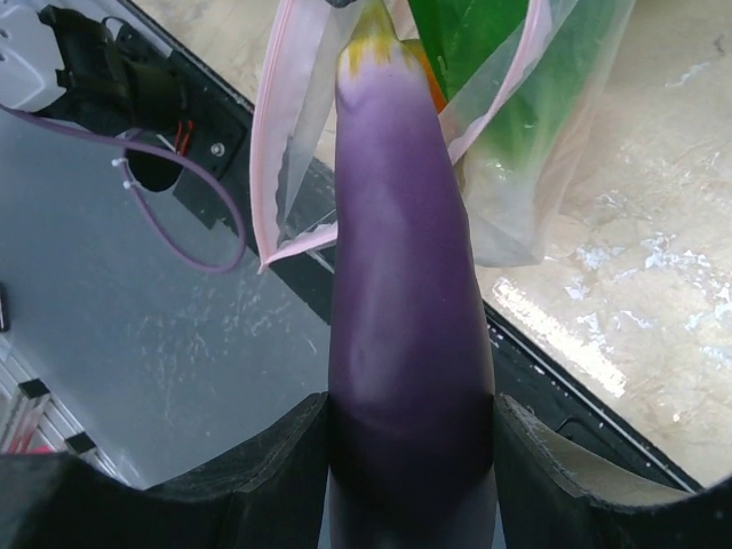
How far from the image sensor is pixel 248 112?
52.1cm

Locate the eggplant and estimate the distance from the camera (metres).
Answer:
(407, 263), 0.136 metres

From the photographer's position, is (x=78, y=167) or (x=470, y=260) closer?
(x=470, y=260)

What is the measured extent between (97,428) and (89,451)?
0.037 m

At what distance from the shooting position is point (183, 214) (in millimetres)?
574

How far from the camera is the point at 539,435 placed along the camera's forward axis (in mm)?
100

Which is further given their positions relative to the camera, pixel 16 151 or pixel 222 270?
pixel 16 151

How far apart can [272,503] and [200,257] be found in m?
0.524

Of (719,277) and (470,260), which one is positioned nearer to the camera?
(470,260)

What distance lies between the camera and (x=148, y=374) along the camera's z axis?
64.3 cm

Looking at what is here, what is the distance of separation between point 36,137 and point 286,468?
0.744 meters

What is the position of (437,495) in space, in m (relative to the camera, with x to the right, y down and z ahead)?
(0.019, 0.058, 0.127)

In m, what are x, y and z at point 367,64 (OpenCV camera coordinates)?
(0.001, -0.064, 0.153)

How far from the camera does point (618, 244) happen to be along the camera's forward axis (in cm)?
37.0

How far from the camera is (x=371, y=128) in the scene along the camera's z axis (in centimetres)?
14.7

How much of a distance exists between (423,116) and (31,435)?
0.862 metres

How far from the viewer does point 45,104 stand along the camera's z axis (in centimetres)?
42.7

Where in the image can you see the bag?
(550, 172)

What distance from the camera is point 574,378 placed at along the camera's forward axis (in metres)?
0.400

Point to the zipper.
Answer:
[270,149]
